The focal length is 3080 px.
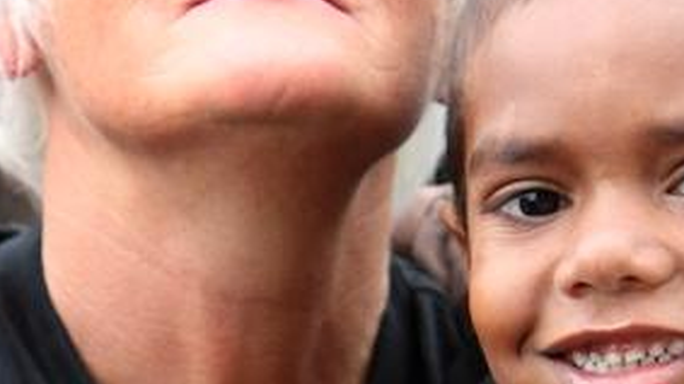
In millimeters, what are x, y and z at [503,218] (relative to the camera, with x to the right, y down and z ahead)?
(133, 22, 2526)

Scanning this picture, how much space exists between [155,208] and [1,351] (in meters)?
0.20

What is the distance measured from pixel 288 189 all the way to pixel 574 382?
1.53 feet

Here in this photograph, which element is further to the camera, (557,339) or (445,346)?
(445,346)

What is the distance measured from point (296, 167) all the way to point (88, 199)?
0.82 ft

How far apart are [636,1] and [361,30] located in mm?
361

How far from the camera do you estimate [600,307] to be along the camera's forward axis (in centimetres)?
243

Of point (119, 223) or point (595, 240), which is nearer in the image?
point (595, 240)

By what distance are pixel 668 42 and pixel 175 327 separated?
70 cm

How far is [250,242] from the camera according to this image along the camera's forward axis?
9.50 ft

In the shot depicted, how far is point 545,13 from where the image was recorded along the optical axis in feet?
8.27

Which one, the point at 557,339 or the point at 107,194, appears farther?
the point at 107,194

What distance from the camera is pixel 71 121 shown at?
2.99 metres

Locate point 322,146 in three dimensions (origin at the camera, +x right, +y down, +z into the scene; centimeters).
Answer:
(-2, -4, 278)

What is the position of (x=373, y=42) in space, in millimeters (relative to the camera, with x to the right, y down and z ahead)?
(28, -135, 2769)

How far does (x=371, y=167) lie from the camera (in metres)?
2.89

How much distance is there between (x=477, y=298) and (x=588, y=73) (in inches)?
8.8

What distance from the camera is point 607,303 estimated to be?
2.42m

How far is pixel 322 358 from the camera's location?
9.87 ft

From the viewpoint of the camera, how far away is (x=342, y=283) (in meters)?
3.00

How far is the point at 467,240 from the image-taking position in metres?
2.64
